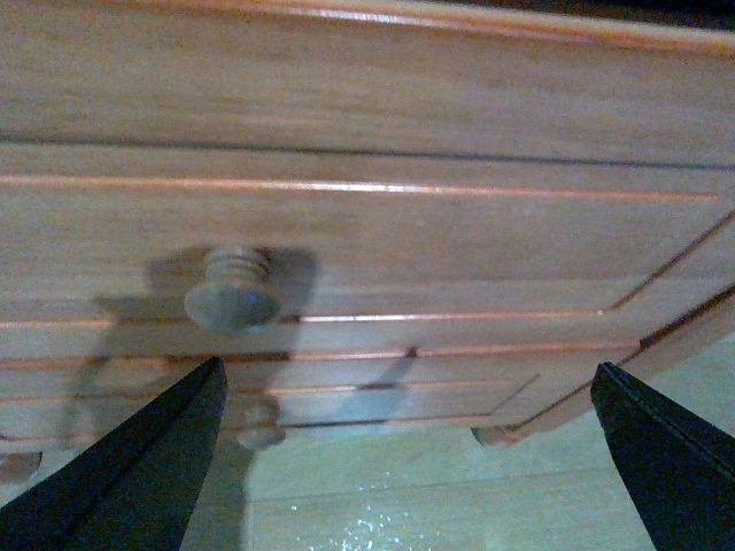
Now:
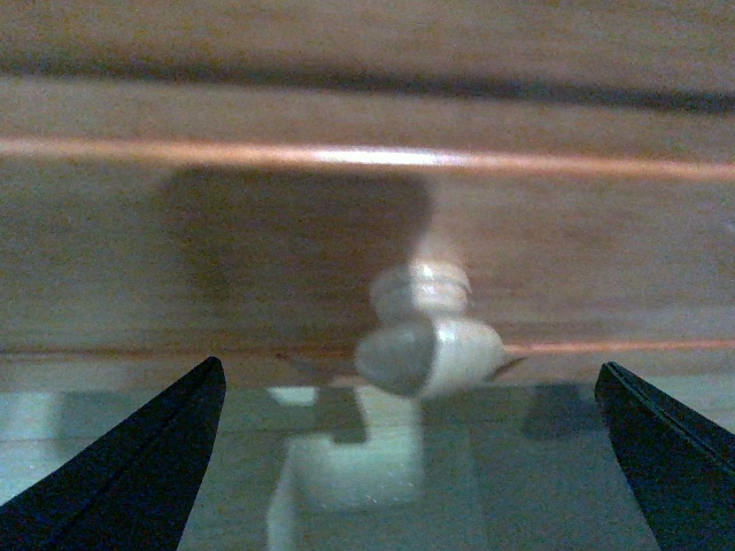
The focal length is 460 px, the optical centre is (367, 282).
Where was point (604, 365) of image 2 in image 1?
on the gripper
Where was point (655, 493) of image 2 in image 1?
on the gripper
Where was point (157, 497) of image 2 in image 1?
on the gripper
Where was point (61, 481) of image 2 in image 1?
on the gripper
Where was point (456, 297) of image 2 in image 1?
moved
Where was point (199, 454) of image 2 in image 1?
on the gripper
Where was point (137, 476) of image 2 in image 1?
on the gripper
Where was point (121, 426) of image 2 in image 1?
on the gripper
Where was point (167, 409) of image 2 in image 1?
on the gripper
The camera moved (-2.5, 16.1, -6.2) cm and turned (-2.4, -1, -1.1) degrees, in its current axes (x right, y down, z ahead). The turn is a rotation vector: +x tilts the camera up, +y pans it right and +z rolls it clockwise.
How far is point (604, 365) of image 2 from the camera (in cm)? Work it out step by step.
Same point in image 1: it moves with the camera, so can't triangulate
Depth: about 9.7 cm
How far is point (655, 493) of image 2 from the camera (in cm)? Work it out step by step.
Same point in image 1: it moves with the camera, so can't triangulate
Depth: about 8.4 cm
